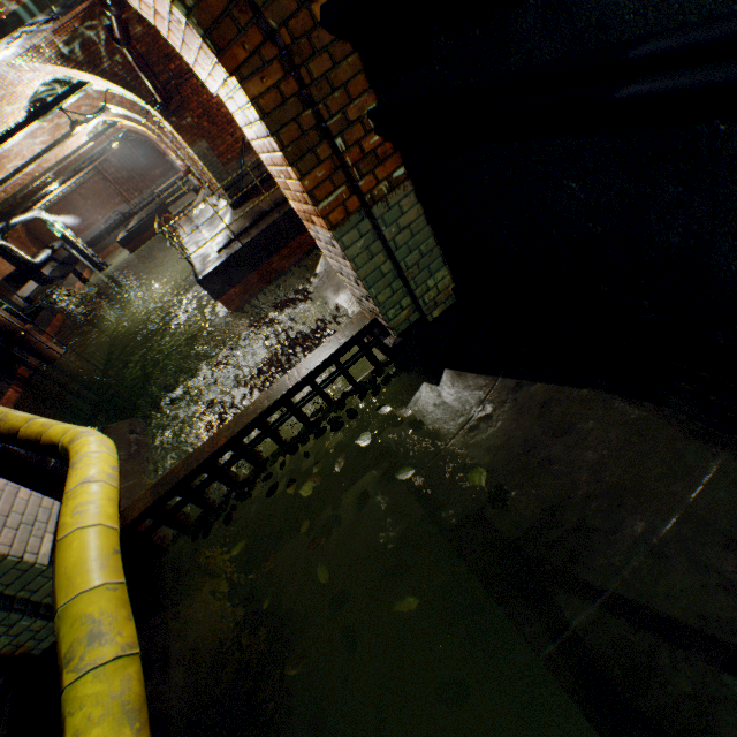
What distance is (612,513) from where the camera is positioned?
1.98 meters

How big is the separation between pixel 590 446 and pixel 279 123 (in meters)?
2.66

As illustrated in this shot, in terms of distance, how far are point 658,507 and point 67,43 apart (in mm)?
11366

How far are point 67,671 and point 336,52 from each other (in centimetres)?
395

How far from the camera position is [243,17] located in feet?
6.22

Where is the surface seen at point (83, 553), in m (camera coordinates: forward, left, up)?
(2.66, 2.06, -1.34)

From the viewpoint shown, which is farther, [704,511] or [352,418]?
[352,418]

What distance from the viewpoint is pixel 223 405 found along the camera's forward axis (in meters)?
5.57

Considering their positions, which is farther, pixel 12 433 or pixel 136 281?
pixel 136 281

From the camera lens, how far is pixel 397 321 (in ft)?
10.6

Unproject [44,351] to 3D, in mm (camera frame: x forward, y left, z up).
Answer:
(16562, 14570, 750)

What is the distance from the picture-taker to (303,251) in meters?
10.3

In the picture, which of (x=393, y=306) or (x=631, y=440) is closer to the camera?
(x=631, y=440)

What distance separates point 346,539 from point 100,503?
6.70 feet

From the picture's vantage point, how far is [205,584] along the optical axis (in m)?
3.11

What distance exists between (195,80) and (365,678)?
12544 mm

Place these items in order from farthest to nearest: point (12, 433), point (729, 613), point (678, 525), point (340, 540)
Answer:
1. point (12, 433)
2. point (340, 540)
3. point (678, 525)
4. point (729, 613)

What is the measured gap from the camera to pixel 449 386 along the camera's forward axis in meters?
3.09

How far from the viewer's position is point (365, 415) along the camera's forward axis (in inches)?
138

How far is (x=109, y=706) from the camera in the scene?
83.7 inches

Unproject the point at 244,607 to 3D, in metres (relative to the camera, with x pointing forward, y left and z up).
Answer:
(2.95, 0.99, -1.91)

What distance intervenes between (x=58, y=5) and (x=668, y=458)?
8240mm

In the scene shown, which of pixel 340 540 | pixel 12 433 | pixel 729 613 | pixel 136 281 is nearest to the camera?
pixel 729 613
